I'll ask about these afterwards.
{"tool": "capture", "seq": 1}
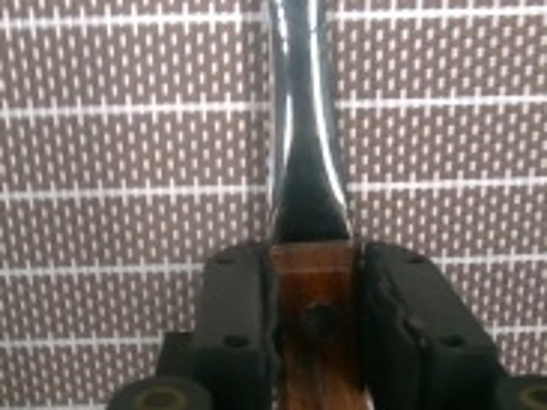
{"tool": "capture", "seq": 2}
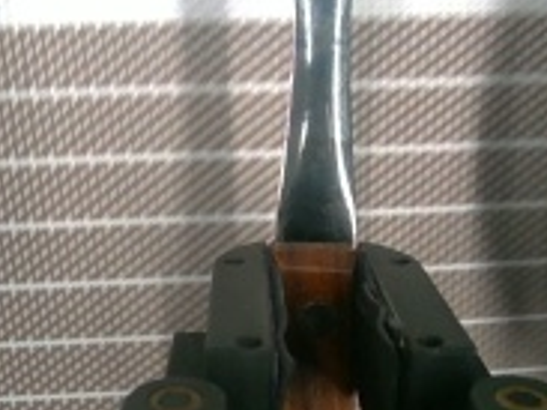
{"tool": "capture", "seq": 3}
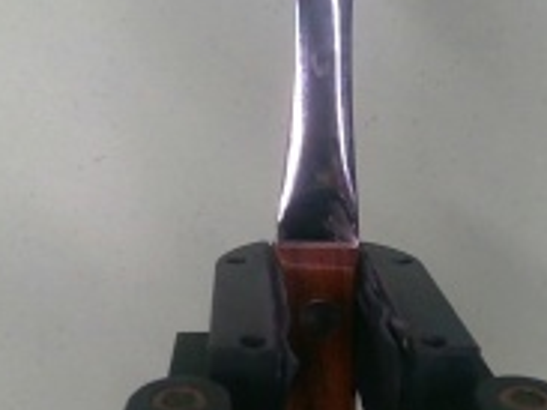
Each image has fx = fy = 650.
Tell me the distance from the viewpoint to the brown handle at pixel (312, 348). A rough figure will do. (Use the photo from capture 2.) 9 centimeters, roughly.
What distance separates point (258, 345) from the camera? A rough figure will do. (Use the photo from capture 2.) Around 7 centimeters.
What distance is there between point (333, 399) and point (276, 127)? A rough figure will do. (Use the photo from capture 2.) They're about 6 centimeters apart.
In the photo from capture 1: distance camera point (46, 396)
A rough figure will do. Estimated at 11 centimeters.
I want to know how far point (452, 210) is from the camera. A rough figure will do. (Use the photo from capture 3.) It's about 15 centimeters away.
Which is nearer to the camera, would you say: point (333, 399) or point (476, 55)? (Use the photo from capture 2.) Point (333, 399) is the nearer one.
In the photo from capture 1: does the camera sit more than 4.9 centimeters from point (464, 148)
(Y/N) Y
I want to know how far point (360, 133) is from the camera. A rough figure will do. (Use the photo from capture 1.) 10 centimeters from the camera.
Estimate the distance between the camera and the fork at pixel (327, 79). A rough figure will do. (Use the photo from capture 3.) It's 9 centimeters away.
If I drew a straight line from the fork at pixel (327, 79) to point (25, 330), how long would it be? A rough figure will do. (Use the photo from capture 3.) It comes to 11 centimeters.
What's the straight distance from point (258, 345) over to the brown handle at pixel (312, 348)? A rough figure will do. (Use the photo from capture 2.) Close to 2 centimeters.
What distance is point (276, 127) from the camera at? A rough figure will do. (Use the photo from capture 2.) Maybe 13 centimeters.
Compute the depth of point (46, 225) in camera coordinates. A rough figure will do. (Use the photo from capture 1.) Estimated at 10 centimeters.
